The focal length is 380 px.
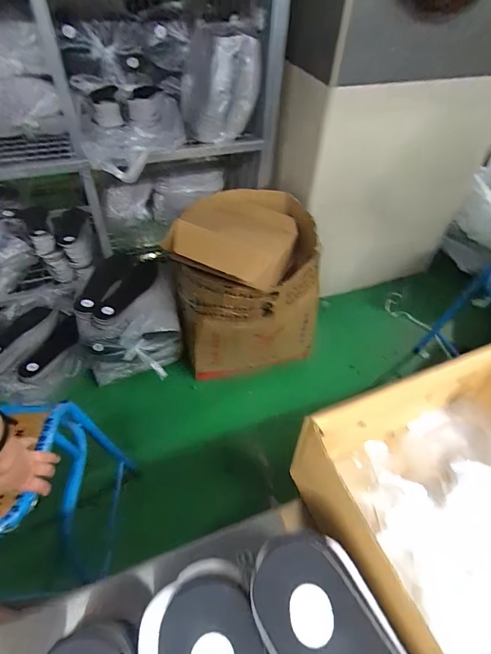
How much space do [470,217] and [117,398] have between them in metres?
1.417

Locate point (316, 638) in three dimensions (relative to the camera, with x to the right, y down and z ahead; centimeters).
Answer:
(3.7, 16.3, 19.8)

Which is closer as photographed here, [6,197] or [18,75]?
[18,75]

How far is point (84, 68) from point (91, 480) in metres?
1.085

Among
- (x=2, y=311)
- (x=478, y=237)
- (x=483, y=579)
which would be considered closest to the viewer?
(x=483, y=579)

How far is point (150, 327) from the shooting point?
3.372 ft

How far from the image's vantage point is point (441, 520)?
30.4cm

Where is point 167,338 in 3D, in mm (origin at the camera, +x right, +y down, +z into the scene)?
(-223, 32, 1072)

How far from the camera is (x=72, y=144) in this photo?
0.950 metres

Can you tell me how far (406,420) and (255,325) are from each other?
0.672 metres

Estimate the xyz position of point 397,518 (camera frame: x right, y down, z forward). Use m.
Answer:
(0.124, 0.157, 0.309)

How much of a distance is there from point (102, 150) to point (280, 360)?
2.567 feet

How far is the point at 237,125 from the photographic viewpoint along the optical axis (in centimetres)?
103.3

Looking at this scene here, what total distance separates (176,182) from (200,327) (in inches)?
22.09

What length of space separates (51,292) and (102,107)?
53.6 centimetres

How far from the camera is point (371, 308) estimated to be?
1526mm

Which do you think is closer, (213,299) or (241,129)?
(213,299)

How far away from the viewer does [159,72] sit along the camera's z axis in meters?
1.015

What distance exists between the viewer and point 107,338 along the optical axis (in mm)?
1000

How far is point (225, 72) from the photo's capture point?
0.912 m

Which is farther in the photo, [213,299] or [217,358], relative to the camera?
[217,358]

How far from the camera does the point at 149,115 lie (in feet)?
2.966

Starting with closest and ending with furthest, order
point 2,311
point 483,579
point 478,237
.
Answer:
point 483,579
point 2,311
point 478,237
